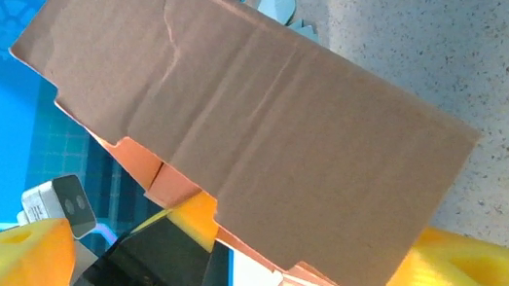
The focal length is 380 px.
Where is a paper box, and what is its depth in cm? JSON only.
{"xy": [328, 166], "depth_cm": 6.5}
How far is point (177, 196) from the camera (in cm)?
24.8
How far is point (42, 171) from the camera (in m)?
0.741
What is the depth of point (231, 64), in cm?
6.8
